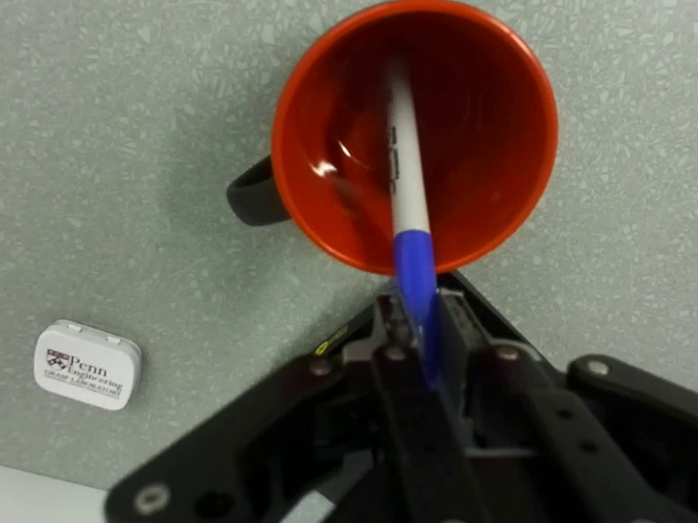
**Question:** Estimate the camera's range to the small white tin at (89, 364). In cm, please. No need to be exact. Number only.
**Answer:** 31

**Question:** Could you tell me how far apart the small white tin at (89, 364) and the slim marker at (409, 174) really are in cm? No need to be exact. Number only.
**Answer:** 23

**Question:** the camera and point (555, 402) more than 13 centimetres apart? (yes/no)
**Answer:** no

